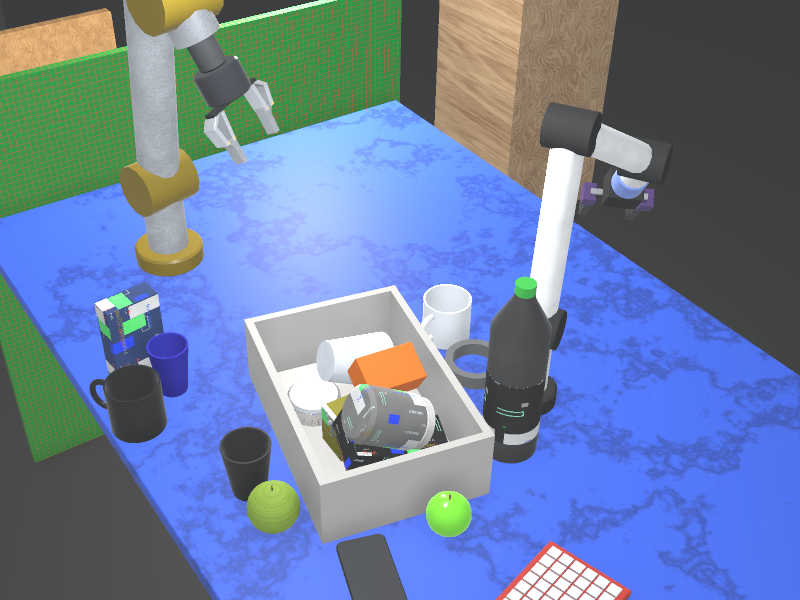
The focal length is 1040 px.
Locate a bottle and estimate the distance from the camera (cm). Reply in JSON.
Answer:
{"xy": [517, 373], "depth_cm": 148.5}

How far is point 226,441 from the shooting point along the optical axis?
150.8 centimetres

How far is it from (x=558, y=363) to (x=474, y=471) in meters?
0.35

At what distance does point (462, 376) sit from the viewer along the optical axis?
1.72 m

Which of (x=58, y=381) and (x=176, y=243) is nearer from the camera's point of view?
(x=176, y=243)

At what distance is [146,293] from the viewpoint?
164.9 centimetres

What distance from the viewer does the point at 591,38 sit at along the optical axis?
308.8 centimetres

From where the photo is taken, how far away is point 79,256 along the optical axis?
2008 mm

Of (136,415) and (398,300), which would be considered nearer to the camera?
(136,415)

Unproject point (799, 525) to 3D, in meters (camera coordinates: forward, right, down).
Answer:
(1.509, 0.577, 0.326)

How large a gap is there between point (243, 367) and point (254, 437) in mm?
256

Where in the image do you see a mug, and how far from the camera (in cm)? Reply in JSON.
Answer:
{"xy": [445, 323], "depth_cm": 177.2}

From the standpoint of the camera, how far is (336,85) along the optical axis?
242.4cm

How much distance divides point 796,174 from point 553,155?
2.47 m

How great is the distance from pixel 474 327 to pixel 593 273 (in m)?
0.29

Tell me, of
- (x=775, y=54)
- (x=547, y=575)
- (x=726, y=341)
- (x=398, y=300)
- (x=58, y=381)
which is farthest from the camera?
(x=775, y=54)

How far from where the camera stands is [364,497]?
1.44 metres

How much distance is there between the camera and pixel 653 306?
6.281 ft

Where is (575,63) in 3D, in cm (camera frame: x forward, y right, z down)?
(310.4, 52.2, -70.3)
